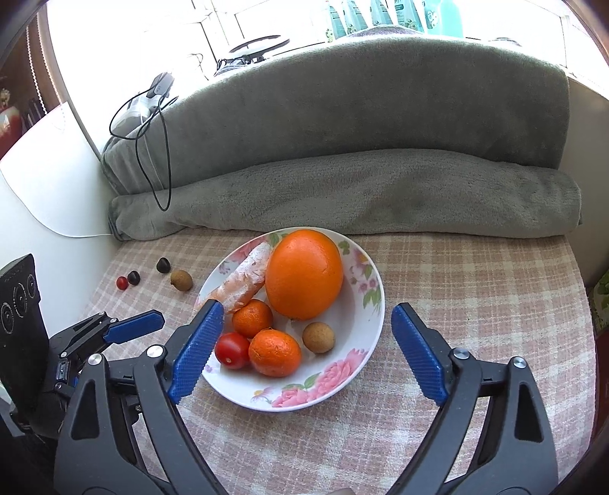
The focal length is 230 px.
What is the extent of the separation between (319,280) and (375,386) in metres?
0.097

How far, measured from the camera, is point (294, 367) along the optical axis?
15.8 cm

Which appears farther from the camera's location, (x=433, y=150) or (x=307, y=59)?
(x=433, y=150)

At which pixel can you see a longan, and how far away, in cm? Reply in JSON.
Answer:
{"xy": [319, 337], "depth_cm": 16.8}

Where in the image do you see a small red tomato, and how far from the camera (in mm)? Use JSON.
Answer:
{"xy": [122, 283], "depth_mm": 317}

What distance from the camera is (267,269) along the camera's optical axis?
193 mm

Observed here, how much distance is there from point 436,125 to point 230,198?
0.257 meters

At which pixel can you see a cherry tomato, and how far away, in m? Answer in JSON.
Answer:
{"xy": [232, 350], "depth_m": 0.163}

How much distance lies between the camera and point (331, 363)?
15.6 centimetres

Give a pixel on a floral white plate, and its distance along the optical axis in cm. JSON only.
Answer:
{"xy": [371, 305], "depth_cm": 17.1}

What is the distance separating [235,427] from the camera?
147 millimetres

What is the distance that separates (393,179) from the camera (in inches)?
8.56

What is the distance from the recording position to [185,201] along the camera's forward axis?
1.043ft

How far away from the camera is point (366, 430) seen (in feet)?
0.417

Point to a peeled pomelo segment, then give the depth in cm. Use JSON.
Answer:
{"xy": [247, 282], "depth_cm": 19.3}

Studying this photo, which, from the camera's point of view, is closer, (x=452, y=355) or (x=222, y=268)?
(x=452, y=355)

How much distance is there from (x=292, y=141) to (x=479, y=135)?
0.212m

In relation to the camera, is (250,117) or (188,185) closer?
(250,117)

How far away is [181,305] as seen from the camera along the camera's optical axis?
0.264 m

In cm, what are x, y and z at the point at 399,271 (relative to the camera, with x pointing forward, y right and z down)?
(21.5, 9.1, 3.0)

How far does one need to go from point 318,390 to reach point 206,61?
111.6cm

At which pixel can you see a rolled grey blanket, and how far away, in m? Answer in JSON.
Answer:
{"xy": [343, 190], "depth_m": 0.250}

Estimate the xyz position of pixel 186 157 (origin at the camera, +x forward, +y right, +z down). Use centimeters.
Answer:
(31.2, -18.3, -12.8)
